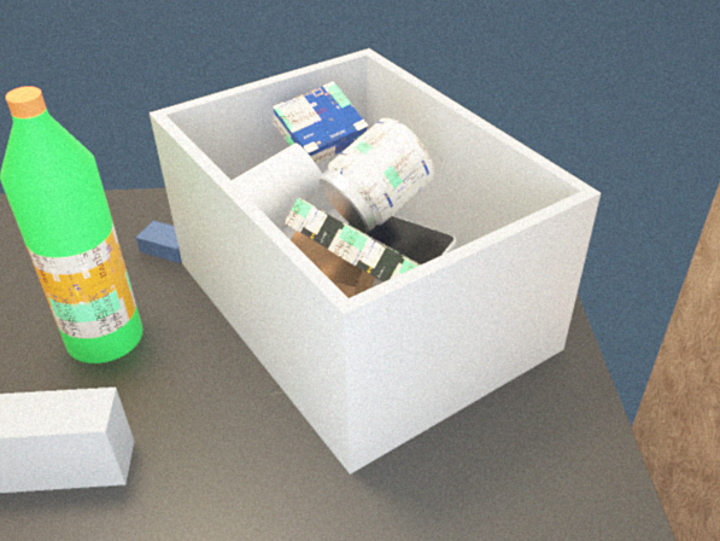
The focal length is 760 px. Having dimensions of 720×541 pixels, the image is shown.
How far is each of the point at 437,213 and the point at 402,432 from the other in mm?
322

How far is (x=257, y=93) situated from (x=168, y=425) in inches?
15.75

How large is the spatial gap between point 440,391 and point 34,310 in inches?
20.38

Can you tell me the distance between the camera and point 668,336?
55.62 inches

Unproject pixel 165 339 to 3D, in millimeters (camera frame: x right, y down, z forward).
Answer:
(-229, 82, 901)

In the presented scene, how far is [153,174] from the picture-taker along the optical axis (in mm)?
2838

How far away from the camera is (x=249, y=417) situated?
2.660ft

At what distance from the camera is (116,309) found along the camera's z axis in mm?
845

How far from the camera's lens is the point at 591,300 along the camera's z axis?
2.283m

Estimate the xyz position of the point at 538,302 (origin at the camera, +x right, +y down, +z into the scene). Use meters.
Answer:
(0.186, 0.033, 0.784)

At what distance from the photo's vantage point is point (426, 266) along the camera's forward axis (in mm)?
656

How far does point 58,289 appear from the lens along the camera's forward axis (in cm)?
80.4

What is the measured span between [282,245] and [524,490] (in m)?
0.335

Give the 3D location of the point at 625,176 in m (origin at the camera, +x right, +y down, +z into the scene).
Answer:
(0.986, -0.348, 2.794)

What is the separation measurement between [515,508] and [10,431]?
0.475m

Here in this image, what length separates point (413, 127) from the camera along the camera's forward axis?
95.1 centimetres

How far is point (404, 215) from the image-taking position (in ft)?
3.444

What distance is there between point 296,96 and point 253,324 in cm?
30.1
